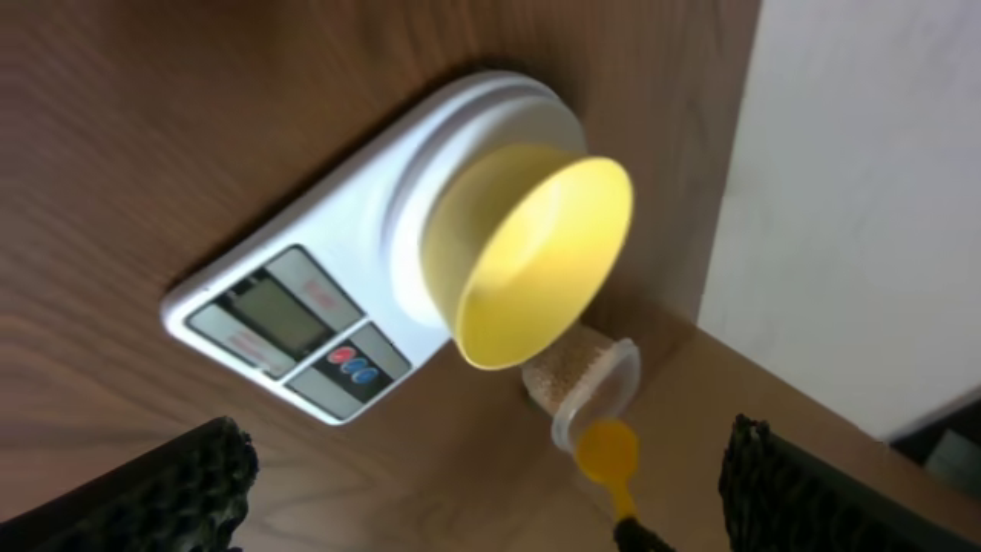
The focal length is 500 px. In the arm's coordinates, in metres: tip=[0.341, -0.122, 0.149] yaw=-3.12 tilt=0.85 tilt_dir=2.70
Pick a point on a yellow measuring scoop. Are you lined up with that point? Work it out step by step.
Yellow measuring scoop: at (607, 446)
Where the gripper would land if lowered vertically: (167, 142)
Gap right in the image: about 0.215 m
Gap up in the image: about -0.387 m
Image right, in the arm's axes = (cos(yaw), sin(yaw)) = (cos(-3.12), sin(-3.12)) = (-1.000, -0.022)
Image up, in the arm's axes = (-sin(yaw), cos(yaw)) = (0.022, -1.000)
Move = gap right * image right + gap up * image up = 0.215 * (-1.000, -0.022) + (-0.387) * (0.022, -1.000) = (-0.224, 0.382) m
Goal = tip + move = (0.341, -0.122) + (-0.224, 0.382) = (0.117, 0.260) m
Length of the move = sqrt((-0.224)^2 + 0.382^2) = 0.443 m
Lined up (within 0.02 m)? 0.443 >= 0.02, so no
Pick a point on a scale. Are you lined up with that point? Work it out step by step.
Scale: at (308, 308)
Where the gripper would land if lowered vertically: (167, 142)
Gap right in the image: about 0.018 m
Gap up in the image: about -0.086 m
Image right, in the arm's axes = (cos(yaw), sin(yaw)) = (cos(-3.12), sin(-3.12)) = (-1.000, -0.022)
Image up, in the arm's axes = (-sin(yaw), cos(yaw)) = (0.022, -1.000)
Move = gap right * image right + gap up * image up = 0.018 * (-1.000, -0.022) + (-0.086) * (0.022, -1.000) = (-0.020, 0.086) m
Goal = tip + move = (0.341, -0.122) + (-0.020, 0.086) = (0.321, -0.036) m
Length of the move = sqrt((-0.020)^2 + 0.086^2) = 0.088 m
Lined up (within 0.02 m)? 0.088 >= 0.02, so no
